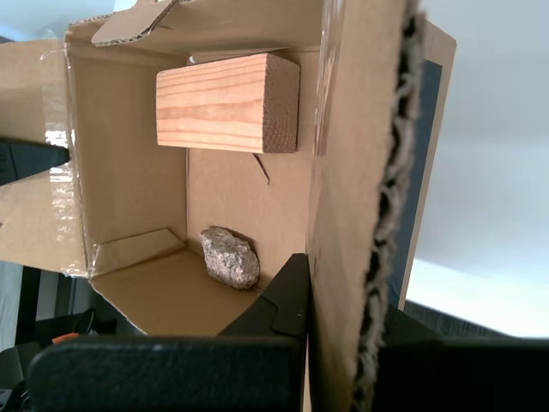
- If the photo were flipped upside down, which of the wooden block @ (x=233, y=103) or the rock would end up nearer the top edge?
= the rock
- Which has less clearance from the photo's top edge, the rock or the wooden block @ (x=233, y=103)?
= the wooden block
